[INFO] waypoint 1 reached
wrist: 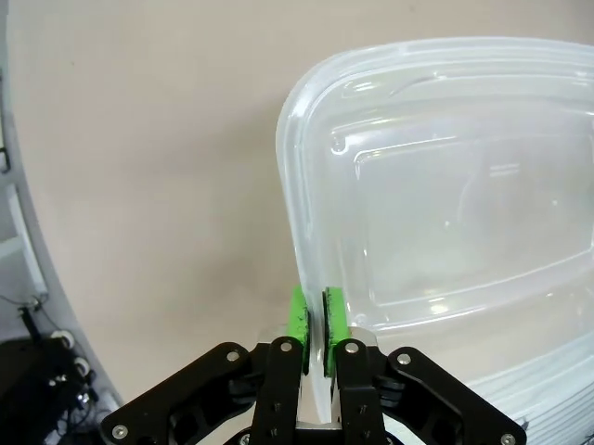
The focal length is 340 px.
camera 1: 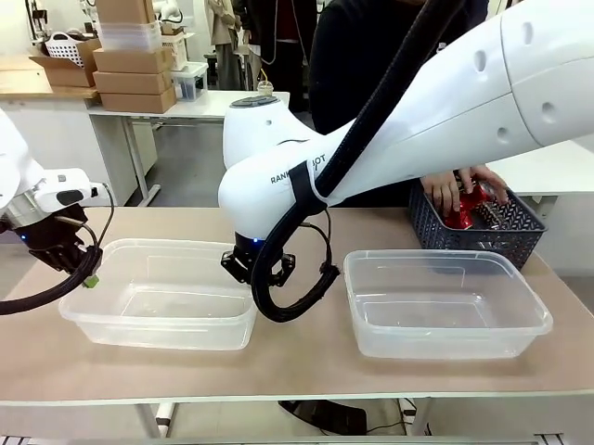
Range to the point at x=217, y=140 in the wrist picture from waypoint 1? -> Roughly 22.0 cm
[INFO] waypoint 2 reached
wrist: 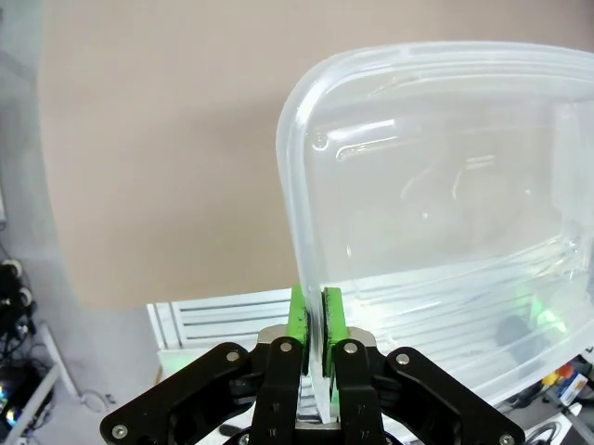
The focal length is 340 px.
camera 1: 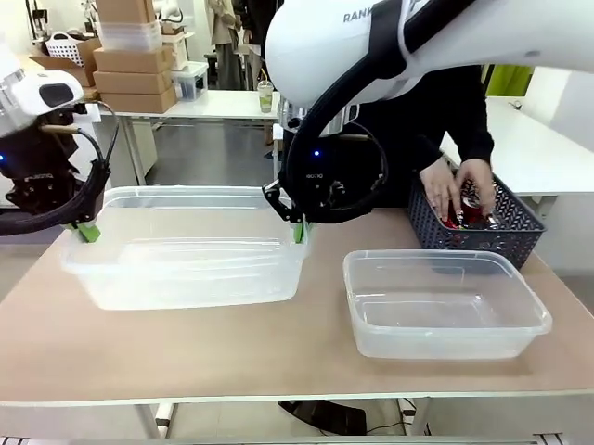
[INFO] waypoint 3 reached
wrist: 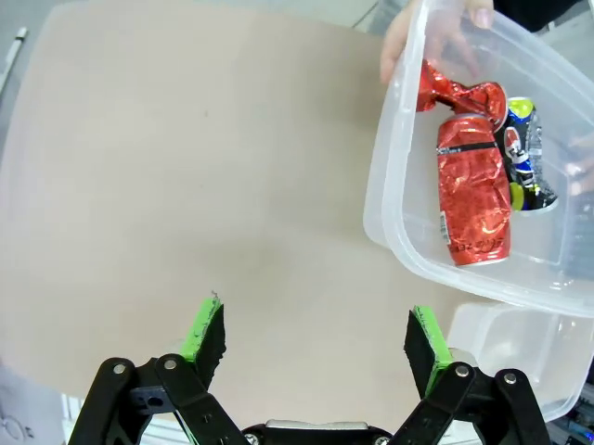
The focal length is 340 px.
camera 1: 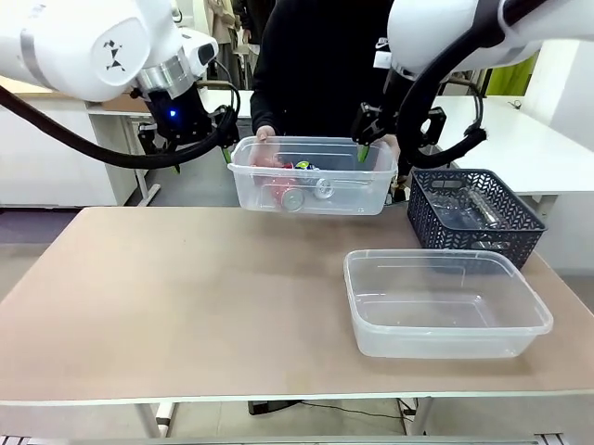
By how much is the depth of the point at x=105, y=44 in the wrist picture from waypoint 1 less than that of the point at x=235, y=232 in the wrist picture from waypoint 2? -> 19.9 cm
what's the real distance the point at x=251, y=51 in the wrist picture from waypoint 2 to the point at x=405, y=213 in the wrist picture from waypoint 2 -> Roughly 26.2 cm
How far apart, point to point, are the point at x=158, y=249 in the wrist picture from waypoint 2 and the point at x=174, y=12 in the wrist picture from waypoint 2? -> Roughly 28.1 cm
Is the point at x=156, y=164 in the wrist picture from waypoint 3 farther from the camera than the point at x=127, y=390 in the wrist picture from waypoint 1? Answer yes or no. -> Yes
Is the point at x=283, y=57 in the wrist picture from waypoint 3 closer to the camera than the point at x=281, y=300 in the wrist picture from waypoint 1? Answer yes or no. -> No
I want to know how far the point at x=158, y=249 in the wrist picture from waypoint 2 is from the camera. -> Roughly 37.6 cm
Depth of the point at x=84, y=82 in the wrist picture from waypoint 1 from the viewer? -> Roughly 19.6 cm
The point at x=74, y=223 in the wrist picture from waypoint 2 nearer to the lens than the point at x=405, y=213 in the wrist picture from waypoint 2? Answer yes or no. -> No
